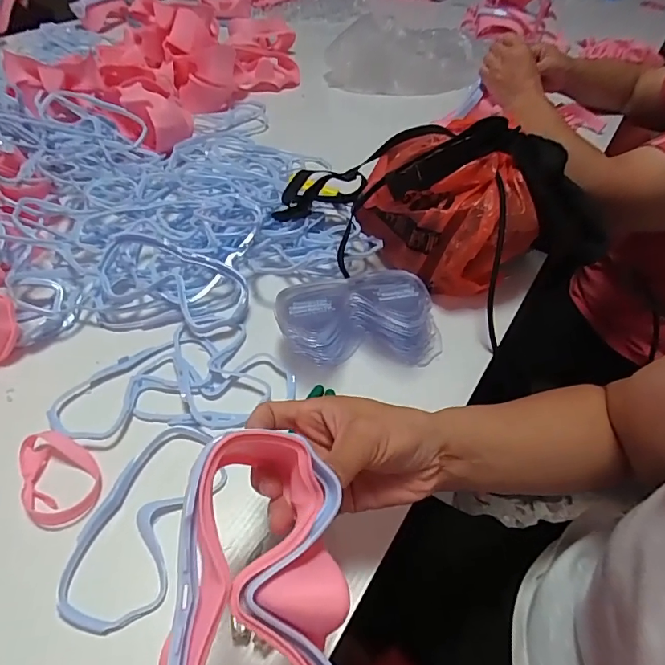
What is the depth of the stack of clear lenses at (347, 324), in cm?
44.6
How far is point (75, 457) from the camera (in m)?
0.346
